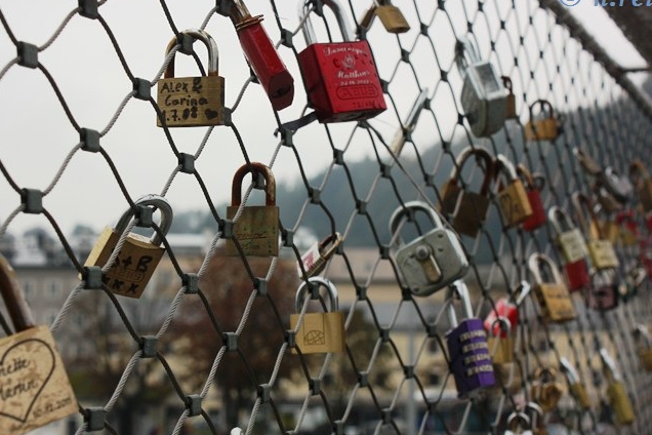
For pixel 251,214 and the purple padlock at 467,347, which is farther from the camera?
purple padlock at 467,347

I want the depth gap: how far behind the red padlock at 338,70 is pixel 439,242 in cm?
11.3

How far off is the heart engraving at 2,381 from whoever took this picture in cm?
50.0

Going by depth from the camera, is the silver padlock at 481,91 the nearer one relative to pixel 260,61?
no

